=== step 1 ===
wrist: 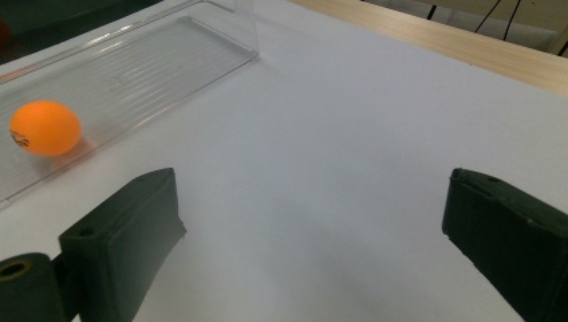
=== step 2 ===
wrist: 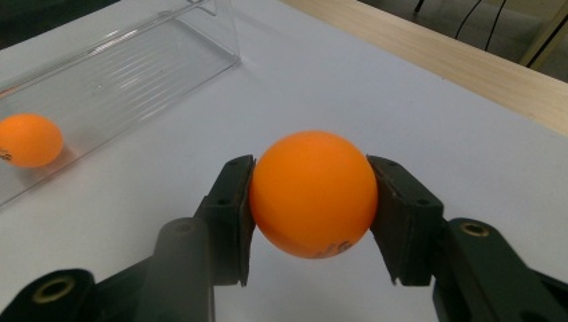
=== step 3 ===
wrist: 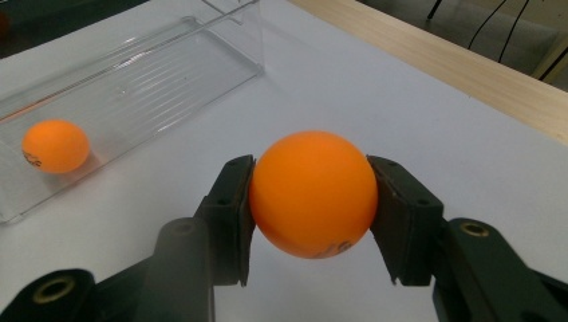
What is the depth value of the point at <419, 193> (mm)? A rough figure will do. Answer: 75 mm
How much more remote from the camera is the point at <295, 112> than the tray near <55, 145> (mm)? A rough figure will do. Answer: 63 mm
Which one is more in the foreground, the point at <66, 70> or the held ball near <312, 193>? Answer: the held ball near <312, 193>
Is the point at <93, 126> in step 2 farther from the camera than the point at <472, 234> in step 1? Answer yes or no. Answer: yes
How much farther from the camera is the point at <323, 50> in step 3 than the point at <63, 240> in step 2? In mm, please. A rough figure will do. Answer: 120 mm
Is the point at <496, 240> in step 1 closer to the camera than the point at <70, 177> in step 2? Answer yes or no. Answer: yes
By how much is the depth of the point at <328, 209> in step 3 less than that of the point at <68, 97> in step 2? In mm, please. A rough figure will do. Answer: 207 mm
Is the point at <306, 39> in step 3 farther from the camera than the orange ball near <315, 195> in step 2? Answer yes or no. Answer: yes
